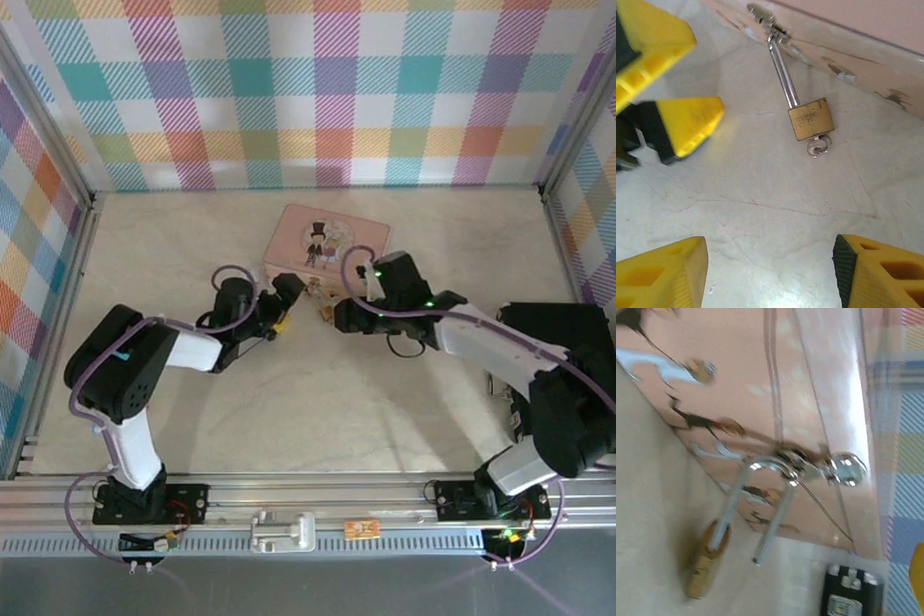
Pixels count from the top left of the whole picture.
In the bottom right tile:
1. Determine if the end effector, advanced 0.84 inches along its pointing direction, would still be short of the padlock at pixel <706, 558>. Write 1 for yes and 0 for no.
1
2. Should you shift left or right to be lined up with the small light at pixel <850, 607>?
Right for the small light at pixel <850, 607>.
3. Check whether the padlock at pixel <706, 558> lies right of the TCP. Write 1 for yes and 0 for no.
0
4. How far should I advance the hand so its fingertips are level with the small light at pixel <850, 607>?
Estimated 0.228 metres.
